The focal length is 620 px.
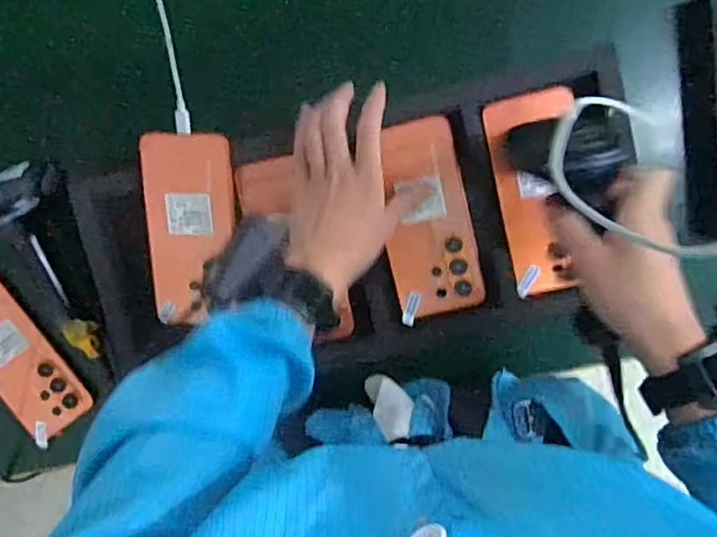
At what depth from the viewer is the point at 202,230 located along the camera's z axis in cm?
52.7

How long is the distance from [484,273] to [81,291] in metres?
0.369

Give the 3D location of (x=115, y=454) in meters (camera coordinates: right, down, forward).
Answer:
(-0.139, 0.106, 0.348)

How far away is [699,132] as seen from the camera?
1.882 feet

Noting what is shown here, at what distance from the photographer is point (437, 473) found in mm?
340

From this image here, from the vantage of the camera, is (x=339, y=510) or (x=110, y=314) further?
(x=110, y=314)

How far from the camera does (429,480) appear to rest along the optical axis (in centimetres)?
33.3

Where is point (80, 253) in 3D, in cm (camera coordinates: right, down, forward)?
(-25.3, -1.3, 55.2)

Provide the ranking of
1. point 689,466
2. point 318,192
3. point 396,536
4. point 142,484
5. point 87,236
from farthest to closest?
point 87,236
point 318,192
point 689,466
point 142,484
point 396,536

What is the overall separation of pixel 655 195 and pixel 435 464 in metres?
0.232

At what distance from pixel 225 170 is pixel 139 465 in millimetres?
261

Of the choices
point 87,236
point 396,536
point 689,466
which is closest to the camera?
point 396,536

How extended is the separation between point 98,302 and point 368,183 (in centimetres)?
27.9

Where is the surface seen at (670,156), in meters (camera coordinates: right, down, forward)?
(0.301, -0.108, 0.606)

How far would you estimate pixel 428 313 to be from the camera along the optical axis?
55.5cm

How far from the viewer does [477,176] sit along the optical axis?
542mm

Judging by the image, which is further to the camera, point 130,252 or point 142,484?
point 130,252

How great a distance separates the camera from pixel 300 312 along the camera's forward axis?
43.3 cm

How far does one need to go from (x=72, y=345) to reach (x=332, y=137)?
0.326 metres

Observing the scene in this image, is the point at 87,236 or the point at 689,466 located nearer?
the point at 689,466

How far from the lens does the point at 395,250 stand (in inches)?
21.67

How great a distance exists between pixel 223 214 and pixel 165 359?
164mm

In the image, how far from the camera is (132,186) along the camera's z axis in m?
0.534
